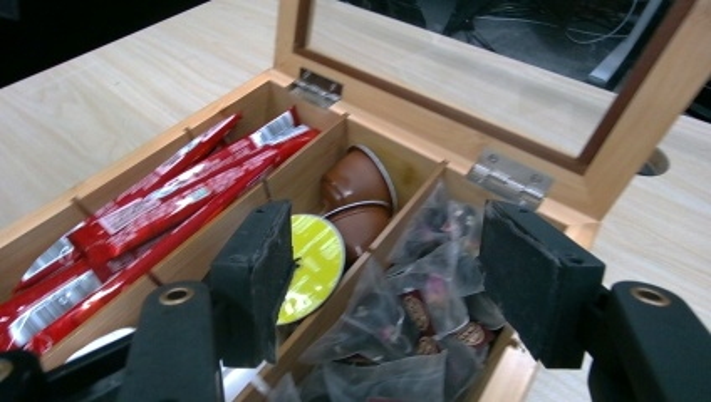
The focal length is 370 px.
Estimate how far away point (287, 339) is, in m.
0.142
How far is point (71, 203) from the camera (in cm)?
18.6
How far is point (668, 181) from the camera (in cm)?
28.8
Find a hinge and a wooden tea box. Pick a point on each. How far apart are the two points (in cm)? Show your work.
Hinge: at (505, 176), depth ~ 19.3 cm
Wooden tea box: at (470, 121), depth ~ 19.8 cm
Gap across the image ~ 3.5 cm
Depth gap = 19.8 - 19.3 = 0.5 cm
Straight-line distance = sqrt(gap across the image**2 + depth gap**2) = sqrt(3.5**2 + 0.5**2) = 3.5 cm
